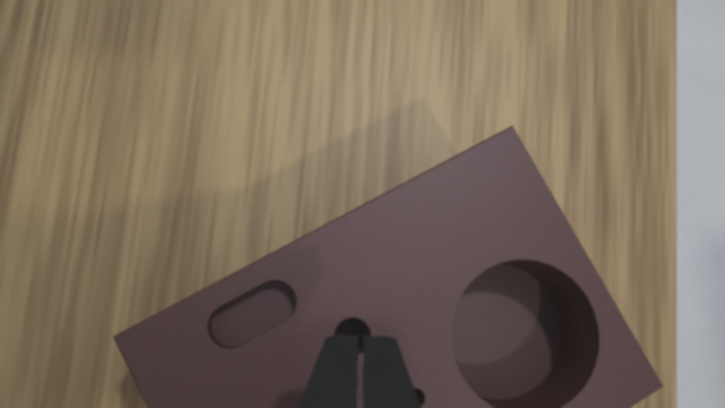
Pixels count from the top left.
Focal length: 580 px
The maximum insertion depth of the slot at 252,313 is 0.6 cm.
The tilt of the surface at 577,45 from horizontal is 0°.
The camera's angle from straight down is 10°.
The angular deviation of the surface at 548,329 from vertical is 90°.
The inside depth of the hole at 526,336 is 2.2 cm.
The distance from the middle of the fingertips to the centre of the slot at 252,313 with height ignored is 2.3 cm.
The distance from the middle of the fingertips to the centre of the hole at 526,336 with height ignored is 4.5 cm.
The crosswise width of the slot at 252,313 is 1.1 cm.
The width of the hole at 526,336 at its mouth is 3.8 cm.
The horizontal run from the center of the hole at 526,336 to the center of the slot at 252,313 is 6.8 cm.
